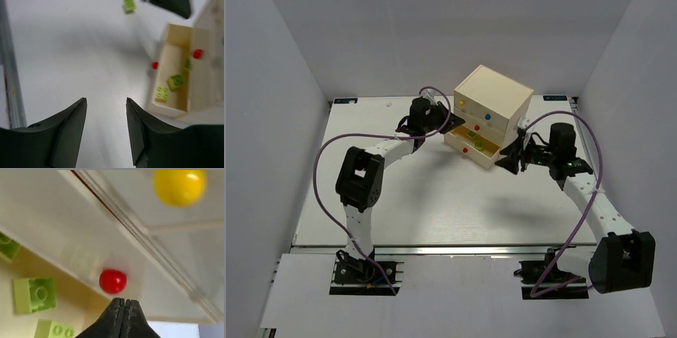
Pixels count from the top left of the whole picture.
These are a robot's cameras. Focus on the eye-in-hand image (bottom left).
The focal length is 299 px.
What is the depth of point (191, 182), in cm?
10.4
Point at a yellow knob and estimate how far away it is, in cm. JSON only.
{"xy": [179, 179], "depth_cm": 10.3}
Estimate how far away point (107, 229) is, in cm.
15.2
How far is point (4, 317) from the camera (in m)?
0.26
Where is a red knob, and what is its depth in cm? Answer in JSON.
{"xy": [112, 280], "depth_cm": 20.2}
